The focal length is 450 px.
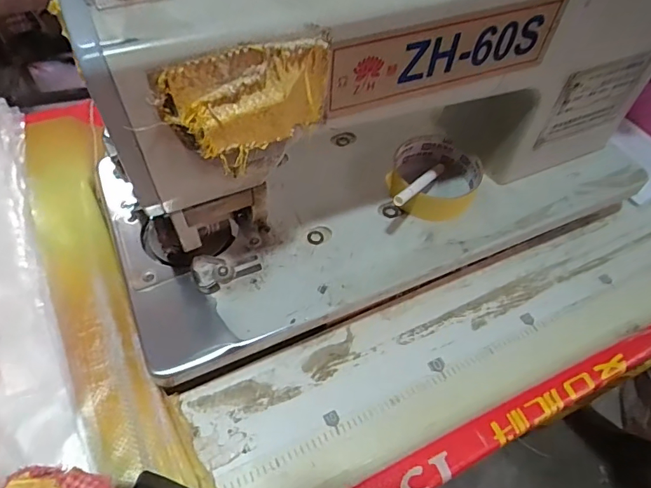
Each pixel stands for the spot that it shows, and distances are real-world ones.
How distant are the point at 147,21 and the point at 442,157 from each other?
311 mm

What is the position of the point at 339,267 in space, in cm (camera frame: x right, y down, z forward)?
(1.2, 2.0, 37.5)

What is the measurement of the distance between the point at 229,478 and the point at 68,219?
0.27 m

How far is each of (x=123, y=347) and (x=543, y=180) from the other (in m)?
0.41

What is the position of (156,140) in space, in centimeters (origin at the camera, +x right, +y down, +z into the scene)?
(-9.0, -5.5, 24.0)

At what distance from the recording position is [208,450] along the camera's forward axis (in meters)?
0.34

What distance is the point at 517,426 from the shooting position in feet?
1.17

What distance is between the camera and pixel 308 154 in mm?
452

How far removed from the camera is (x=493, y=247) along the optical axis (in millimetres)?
396

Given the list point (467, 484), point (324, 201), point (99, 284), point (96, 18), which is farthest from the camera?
point (467, 484)

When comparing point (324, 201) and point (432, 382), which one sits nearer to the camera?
point (432, 382)

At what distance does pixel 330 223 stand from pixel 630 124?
47.0cm

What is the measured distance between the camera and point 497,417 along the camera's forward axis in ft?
1.18

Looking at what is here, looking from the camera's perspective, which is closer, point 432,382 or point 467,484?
point 432,382

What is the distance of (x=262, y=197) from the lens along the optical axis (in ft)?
1.09

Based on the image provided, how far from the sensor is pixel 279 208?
40.7 centimetres

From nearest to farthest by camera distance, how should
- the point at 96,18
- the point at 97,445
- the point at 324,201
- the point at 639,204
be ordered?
the point at 96,18
the point at 97,445
the point at 324,201
the point at 639,204

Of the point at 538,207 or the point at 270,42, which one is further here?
the point at 538,207

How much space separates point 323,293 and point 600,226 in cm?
32.8

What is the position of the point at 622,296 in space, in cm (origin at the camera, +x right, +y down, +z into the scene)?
(28.6, 5.1, 43.5)

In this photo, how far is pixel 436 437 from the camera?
13.68 inches

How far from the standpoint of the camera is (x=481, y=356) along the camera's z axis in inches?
15.47

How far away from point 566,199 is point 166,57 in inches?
14.91
